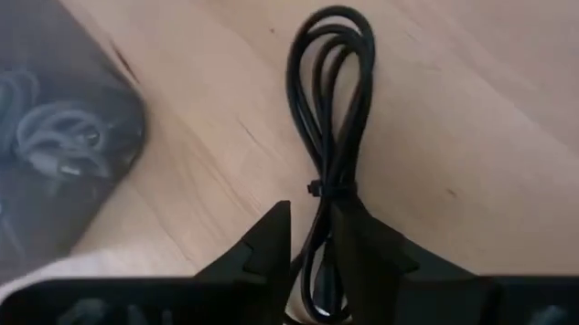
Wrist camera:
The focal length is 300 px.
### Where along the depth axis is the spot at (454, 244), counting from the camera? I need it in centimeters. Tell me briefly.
About 10.2 centimeters from the camera.

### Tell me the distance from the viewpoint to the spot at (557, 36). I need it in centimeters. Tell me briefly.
8.9 centimeters or so.

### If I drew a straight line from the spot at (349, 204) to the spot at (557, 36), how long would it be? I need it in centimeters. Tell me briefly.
I get 8.1 centimeters.

